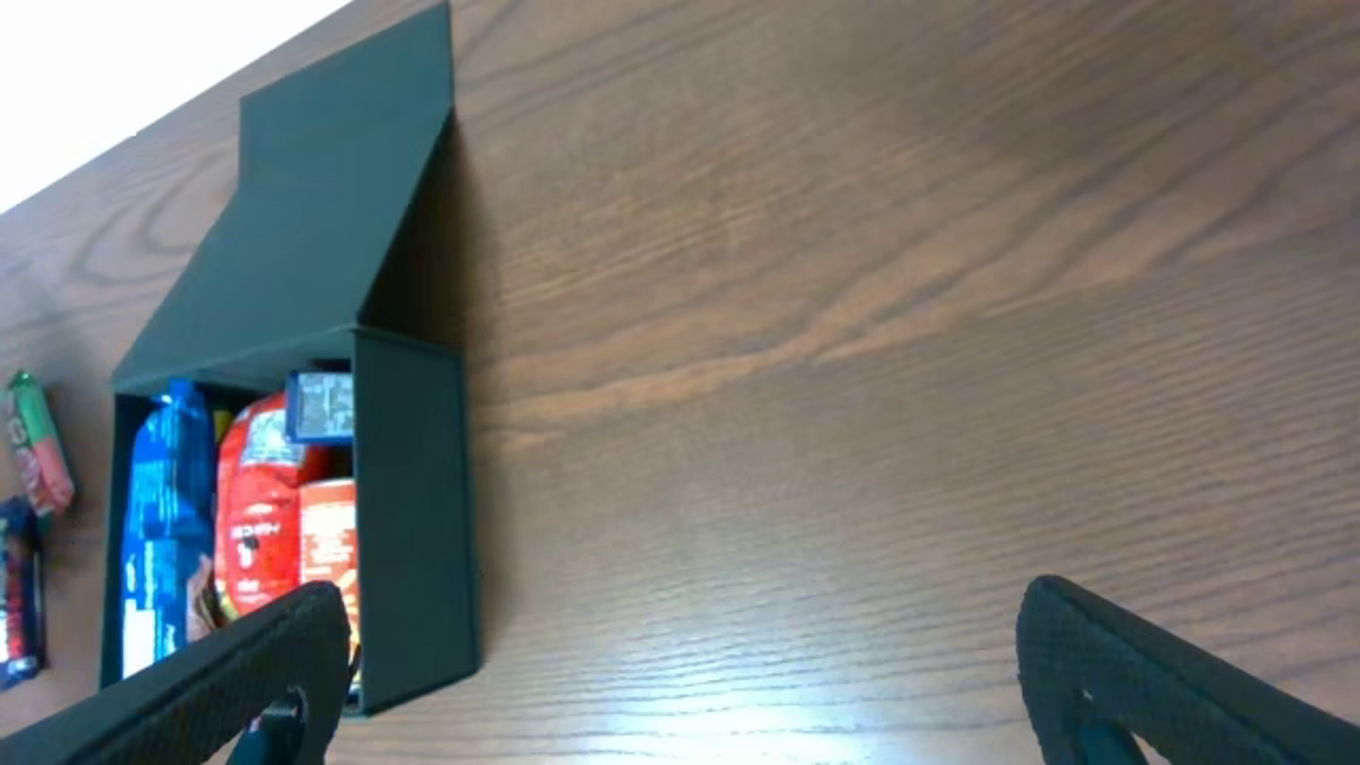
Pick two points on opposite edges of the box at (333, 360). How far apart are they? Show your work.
Actual size ≈ 20.9 cm
Endpoints: (124, 360), (460, 360)
Size in pixels = 460 - 124 = 336 px
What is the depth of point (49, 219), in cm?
61.1
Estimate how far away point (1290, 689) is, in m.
0.24
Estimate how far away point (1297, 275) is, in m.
0.26
